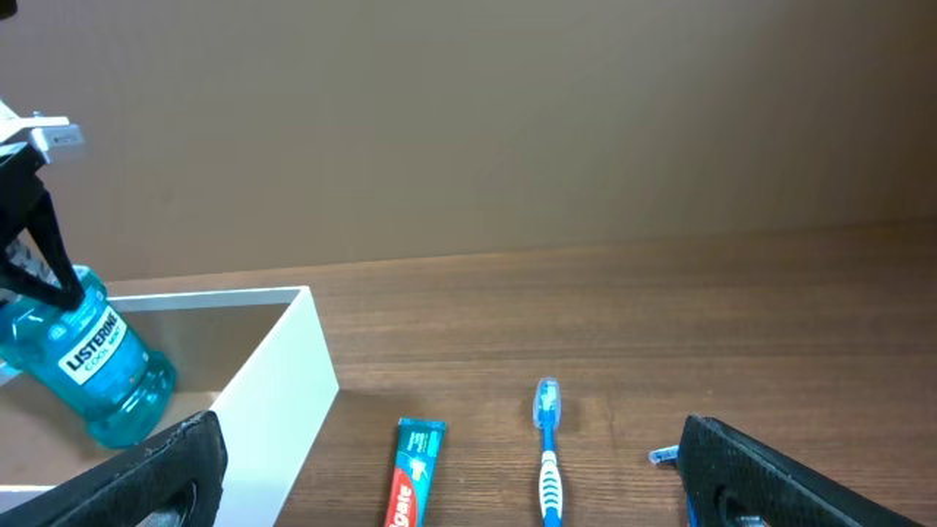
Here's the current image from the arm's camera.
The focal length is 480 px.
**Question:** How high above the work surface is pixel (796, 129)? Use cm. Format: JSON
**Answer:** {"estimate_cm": 12.2}

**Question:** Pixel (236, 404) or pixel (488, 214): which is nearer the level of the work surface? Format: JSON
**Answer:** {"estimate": "pixel (488, 214)"}

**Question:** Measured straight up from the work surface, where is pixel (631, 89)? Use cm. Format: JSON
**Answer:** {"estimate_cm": 18.5}

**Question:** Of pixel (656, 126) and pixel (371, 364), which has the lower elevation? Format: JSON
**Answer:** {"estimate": "pixel (371, 364)"}

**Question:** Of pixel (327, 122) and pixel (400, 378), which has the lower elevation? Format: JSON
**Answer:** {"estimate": "pixel (400, 378)"}

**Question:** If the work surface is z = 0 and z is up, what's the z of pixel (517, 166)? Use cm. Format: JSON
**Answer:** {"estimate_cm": 11.0}

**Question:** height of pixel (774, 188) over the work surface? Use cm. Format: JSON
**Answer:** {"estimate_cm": 5.4}

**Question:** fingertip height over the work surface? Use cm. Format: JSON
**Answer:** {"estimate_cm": 18.9}

